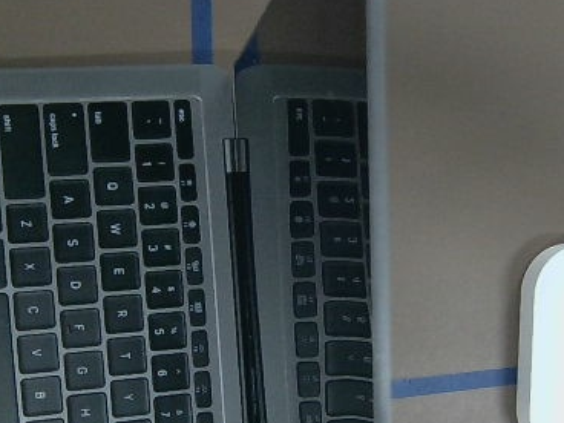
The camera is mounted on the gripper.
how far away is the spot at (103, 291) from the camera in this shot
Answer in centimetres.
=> 33.3 centimetres
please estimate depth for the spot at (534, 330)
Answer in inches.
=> 14.9 inches
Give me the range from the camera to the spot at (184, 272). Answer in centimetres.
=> 34.1 centimetres
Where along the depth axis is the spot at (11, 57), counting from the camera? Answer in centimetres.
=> 33.5 centimetres
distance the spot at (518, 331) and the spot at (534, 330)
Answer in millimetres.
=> 14 millimetres
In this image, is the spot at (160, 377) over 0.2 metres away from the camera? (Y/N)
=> Y
